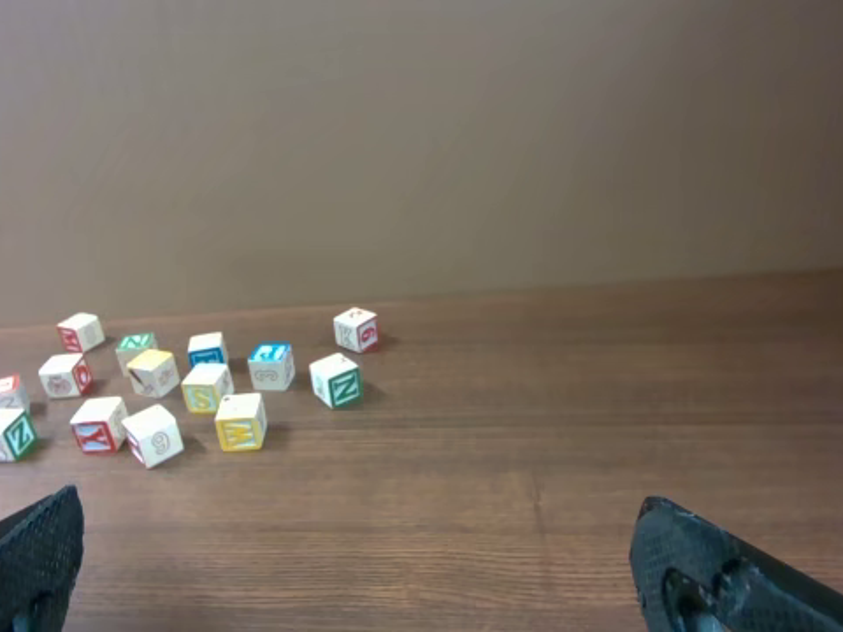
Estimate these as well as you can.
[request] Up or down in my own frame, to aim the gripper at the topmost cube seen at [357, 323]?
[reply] To aim directly at the topmost cube seen at [357, 323], the end effector must shift, in its own frame, down.
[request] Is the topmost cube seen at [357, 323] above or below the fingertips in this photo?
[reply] The topmost cube seen at [357, 323] appears above the fingertips in the photo.
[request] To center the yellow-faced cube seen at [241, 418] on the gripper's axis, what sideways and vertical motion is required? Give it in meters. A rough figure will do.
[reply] Shift 0.09 metres to the left and 0.17 metres down.
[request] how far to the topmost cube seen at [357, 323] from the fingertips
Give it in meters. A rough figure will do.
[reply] Close to 0.43 metres.
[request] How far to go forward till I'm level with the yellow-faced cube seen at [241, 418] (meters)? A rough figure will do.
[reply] 0.27 metres forward.
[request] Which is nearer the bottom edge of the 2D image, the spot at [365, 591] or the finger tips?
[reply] The spot at [365, 591] is closer to the bottom edge than the finger tips.
